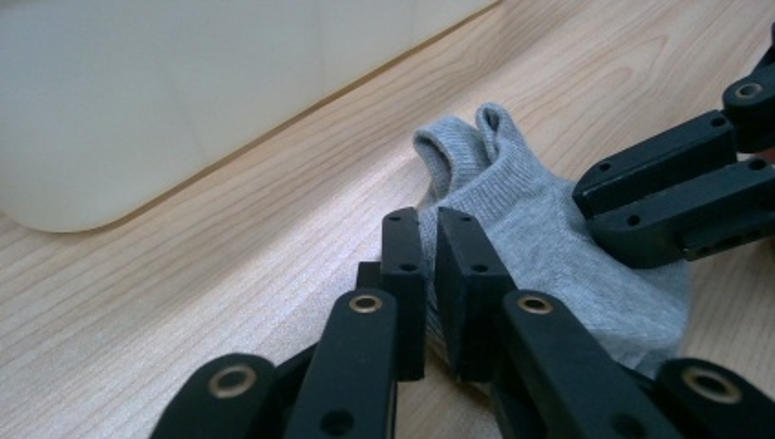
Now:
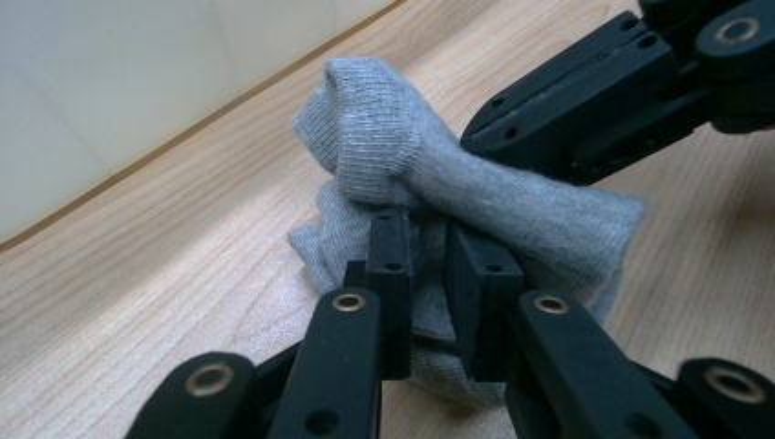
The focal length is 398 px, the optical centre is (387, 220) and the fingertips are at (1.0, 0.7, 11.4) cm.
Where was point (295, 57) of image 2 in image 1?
[372, 67]
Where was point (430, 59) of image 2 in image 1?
[498, 77]
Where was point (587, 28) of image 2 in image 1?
[648, 57]
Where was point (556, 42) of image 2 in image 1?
[617, 69]
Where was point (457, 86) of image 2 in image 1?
[526, 105]
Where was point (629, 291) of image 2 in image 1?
[705, 309]
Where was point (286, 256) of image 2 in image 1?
[374, 253]
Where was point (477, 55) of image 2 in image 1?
[542, 77]
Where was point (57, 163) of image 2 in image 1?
[167, 152]
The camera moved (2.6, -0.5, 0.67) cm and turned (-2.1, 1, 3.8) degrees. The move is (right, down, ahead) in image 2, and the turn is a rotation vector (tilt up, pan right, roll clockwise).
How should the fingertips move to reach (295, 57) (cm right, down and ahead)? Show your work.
In image 1: (372, 67)
Lens distortion: small
With the camera's turn undone = (372, 67) rotated by (2.1, -1, -3.8) degrees = (354, 51)
Parallax in x = 354 - 295 = 59 px
Pixels from centre = 354 - 387 = -33 px
Depth = (focal length * move right - pixels from centre * move ahead) / parallax = (398 * 2.6 - (-33) * 0.67) / 59 = (1034.8 - (-22.11)) / 59 = 1056.91 / 59 = 17.9 cm
Right of the camera = (x - centre x) * depth / focal length = (295 - 387) * 17.9 / 398 = -4.1 cm
Down from the camera = (y - centre y) * depth / focal length = (57 - 220) * 17.9 / 398 = -7.3 cm
From the fingertips = (right, down, depth) - fingertips = (-4.1, -7.3, 17.9) - (1.0, 0.7, 11.4) = (-5.1, -8.0, 6.5) cm
Between the fingers? no
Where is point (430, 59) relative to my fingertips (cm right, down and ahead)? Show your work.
In image 1: (498, 77)
Lens distortion: small
With the camera's turn undone = (498, 77) rotated by (2.1, -1, -3.8) degrees = (482, 54)
Parallax in x = 482 - 430 = 52 px
Pixels from centre = 482 - 387 = 95 px
Depth = (focal length * move right - pixels from centre * move ahead) / parallax = (398 * 2.6 - 95 * 0.67) / 52 = (1034.8 - 63.65) / 52 = 971.15 / 52 = 18.7 cm
Right of the camera = (x - centre x) * depth / focal length = (430 - 387) * 18.7 / 398 = 2.0 cm
Down from the camera = (y - centre y) * depth / focal length = (59 - 220) * 18.7 / 398 = -7.6 cm
From the fingertips = (right, down, depth) - fingertips = (2.0, -7.6, 18.7) - (1.0, 0.7, 11.4) = (1.0, -8.3, 7.3) cm
Between the fingers? no
